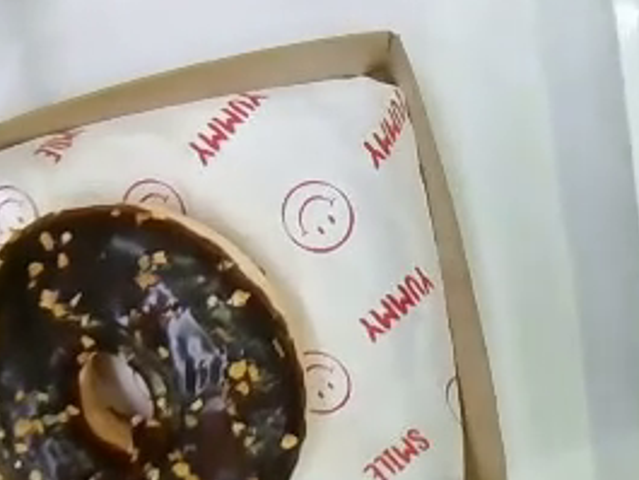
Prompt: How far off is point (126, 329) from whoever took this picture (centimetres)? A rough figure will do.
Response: 20 cm

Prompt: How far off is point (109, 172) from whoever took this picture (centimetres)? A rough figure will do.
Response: 22 cm

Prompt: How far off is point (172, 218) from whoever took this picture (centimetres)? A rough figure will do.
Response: 21 cm

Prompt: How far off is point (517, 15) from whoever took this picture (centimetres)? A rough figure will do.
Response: 19 cm

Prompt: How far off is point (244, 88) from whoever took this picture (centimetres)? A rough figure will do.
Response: 20 cm

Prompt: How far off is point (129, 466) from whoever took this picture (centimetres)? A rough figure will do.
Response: 21 cm

